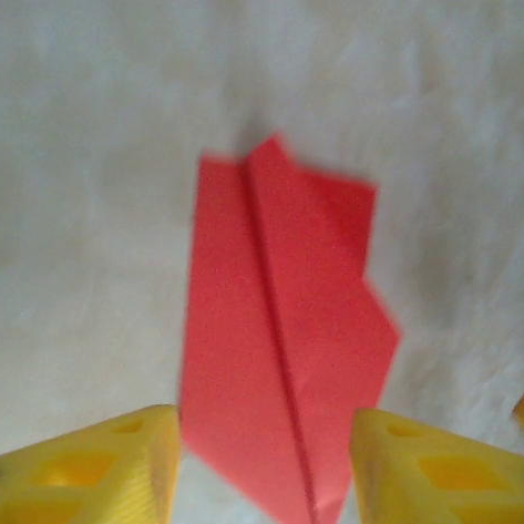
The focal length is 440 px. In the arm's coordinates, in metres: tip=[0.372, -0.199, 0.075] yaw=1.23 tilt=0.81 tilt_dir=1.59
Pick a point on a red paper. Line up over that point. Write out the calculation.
Red paper: pixel (293, 340)
Spot straight below the gripper: (130, 352)
Offset right in the image ~ 0.073 m
Offset up in the image ~ -0.013 m (measured in the arm's xy plane; from this camera angle, the point appears above the landing spot)
Image right, in the arm's axes = (cos(yaw), sin(yaw)) = (cos(1.23), sin(1.23)) = (0.334, 0.942)
Image up, in the arm's axes = (-sin(yaw), cos(yaw)) = (-0.942, 0.334)
Move = offset right * image right + offset up * image up = 0.073 * (0.334, 0.942) + (-0.013) * (-0.942, 0.334) = (0.037, 0.064) m
New position = tip + move = (0.372, -0.199) + (0.037, 0.064) = (0.409, -0.135) m
Length of the move = sqrt(0.037**2 + 0.064**2) = 0.074 m
Lined up to begin with (within 0.02 m)? 0.074 >= 0.02, so no
